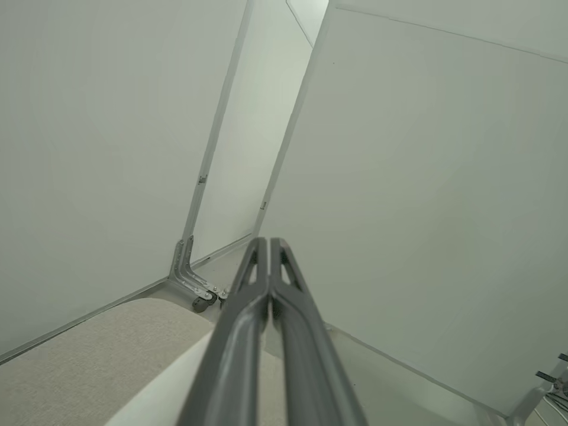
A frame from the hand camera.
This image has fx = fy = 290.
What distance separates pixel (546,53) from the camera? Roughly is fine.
87 centimetres

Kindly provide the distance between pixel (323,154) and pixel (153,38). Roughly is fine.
67 centimetres

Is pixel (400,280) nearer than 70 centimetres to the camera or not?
No

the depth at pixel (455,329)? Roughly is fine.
105 centimetres

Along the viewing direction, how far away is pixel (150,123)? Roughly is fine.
81 centimetres

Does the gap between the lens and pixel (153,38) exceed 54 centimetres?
Yes

